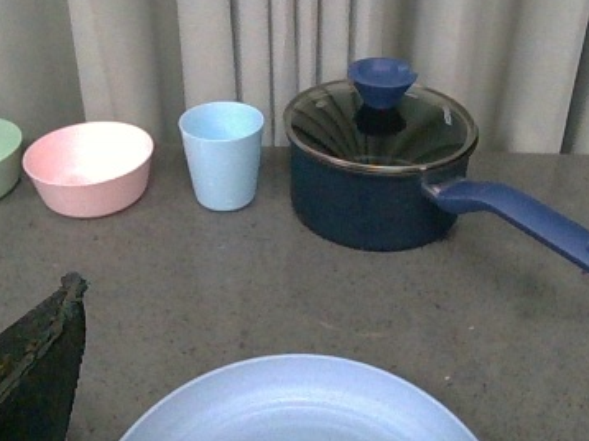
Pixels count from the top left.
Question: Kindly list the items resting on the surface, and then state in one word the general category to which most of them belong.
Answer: Kitchenware

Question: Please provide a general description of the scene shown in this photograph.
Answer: The photograph shows a speckled grey-brown surface holding a dark blue saucepan with a glass lid, a light blue cup, a pink bowl and part of a green item. A pale blue round dish is partly visible in the foreground, and a dark, rough-edged object appears at the lower left. Light-coloured curtains hang in the background.

Question: the depth at pixel (188, 185)? [cm] Answer in JSON.
Answer: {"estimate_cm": 65.1}

Question: Could you figure out which of pixel (22, 69) and the lidded pot at pixel (380, 170) is farther away? Answer in JSON.
Answer: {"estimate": "pixel (22, 69)"}

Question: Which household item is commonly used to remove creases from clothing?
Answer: A clothes iron

Question: I'd like to know the distance between the lidded pot at pixel (380, 170) and pixel (22, 69). [cm] Answer in JSON.
Answer: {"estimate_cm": 41.3}

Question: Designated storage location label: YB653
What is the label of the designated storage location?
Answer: The designated storage location is labelled YB653.

